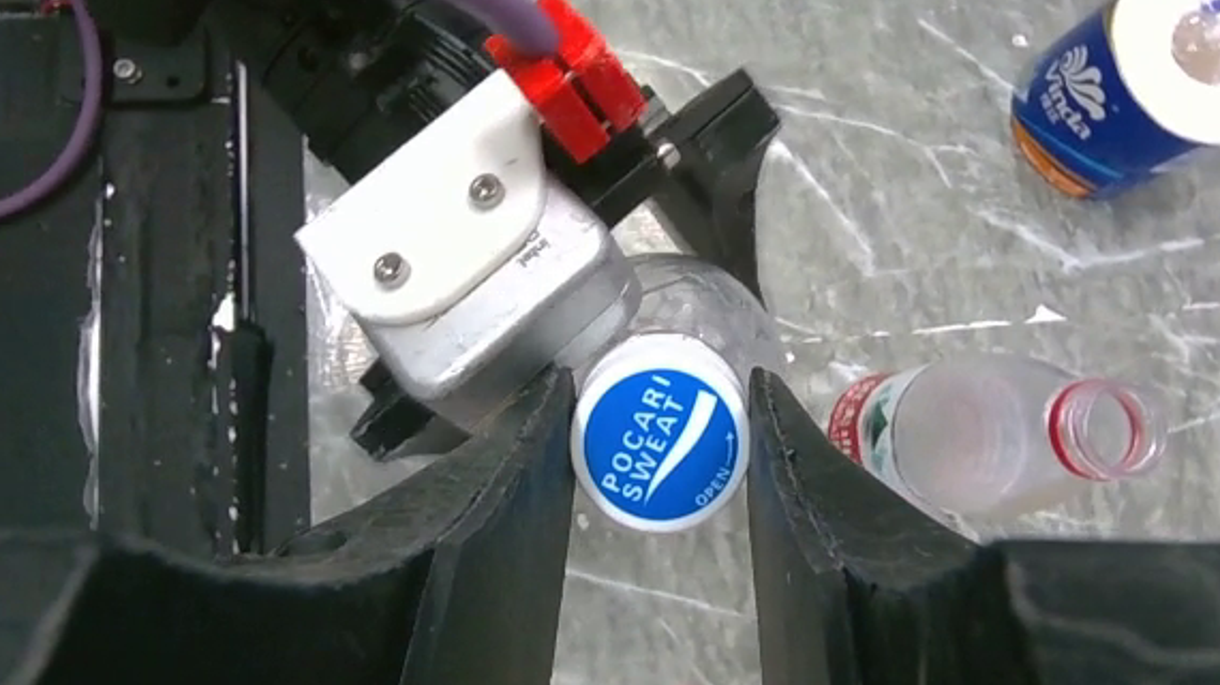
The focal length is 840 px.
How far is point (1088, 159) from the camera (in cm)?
48.0
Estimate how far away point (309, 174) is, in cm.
44.8
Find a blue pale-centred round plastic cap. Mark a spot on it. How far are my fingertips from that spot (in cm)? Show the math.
Where the fingertips would meet: pixel (660, 391), depth ≈ 14.9 cm
Blue pale-centred round plastic cap: pixel (662, 431), depth ≈ 13.3 cm
Forward = object depth - fingertip depth = 13.3 - 14.9 = -1.6 cm
Right of the fingertips ≈ 0.1 cm
Down from the fingertips ≈ 0.4 cm
Total distance = √(forward² + right² + down²) = √((-1.6)² + 0.1² + 0.4²) = 1.7 cm
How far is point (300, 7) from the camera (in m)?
0.194
